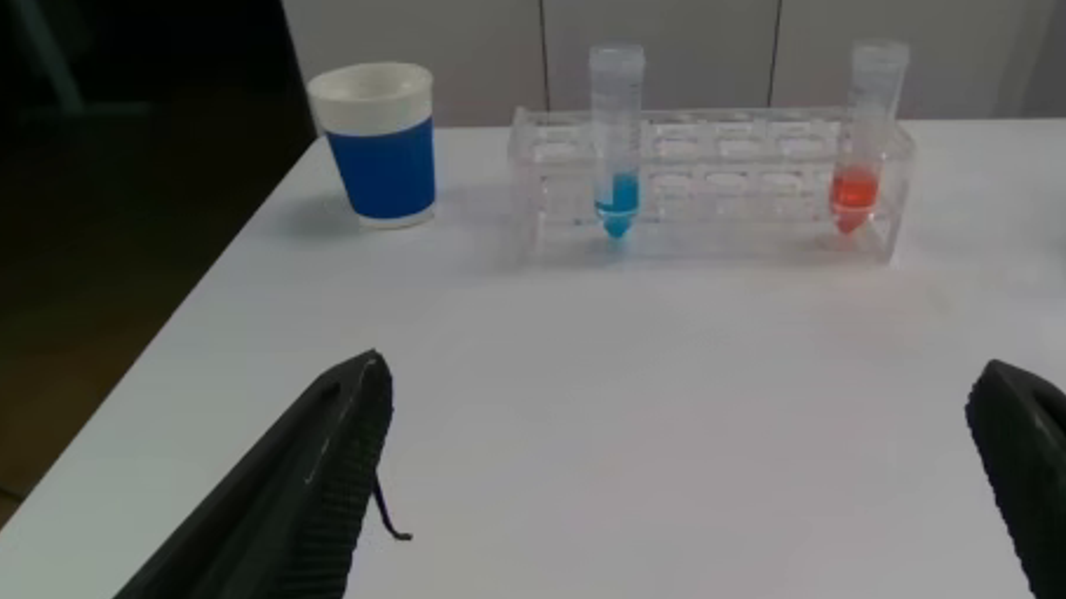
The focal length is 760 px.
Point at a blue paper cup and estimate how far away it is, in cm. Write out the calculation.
Location: (369, 97)
Endpoints: (369, 64), (374, 226)
Apparent size = √((374 - 369)² + (226 - 64)²) = 162 px
Real size ≈ 10.7 cm
Depth = focal length × real size / apparent size = 760 × 10.7 / 162 = 50.2 cm
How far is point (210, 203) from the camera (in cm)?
234.5
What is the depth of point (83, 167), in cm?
255.7
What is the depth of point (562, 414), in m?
0.373
